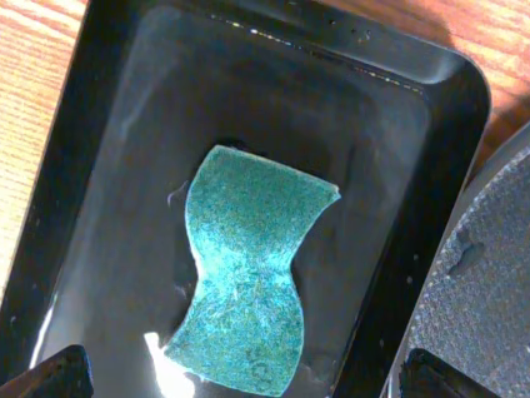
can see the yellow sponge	no
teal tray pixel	teal tray not found
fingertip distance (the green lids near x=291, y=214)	no green lids in view
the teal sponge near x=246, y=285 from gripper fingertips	0.11m
